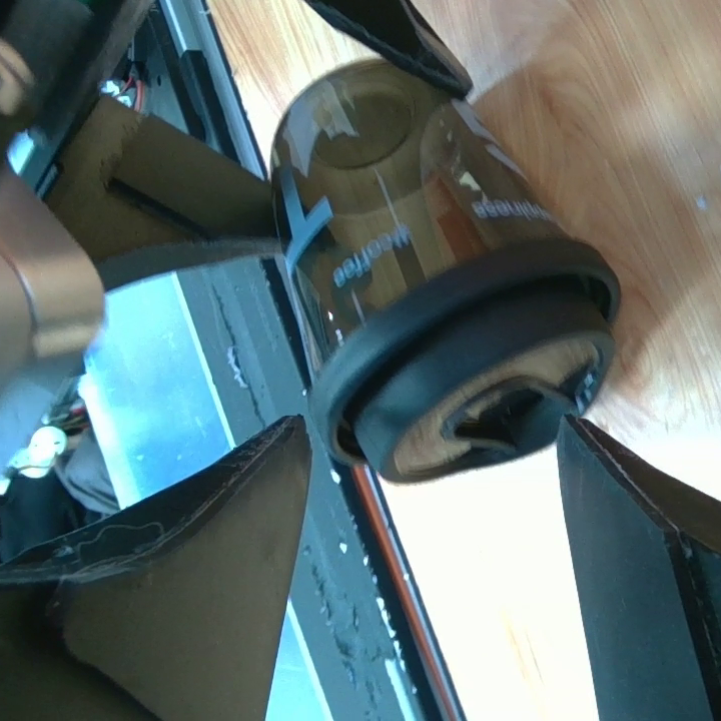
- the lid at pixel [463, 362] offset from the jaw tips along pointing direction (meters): 0.007
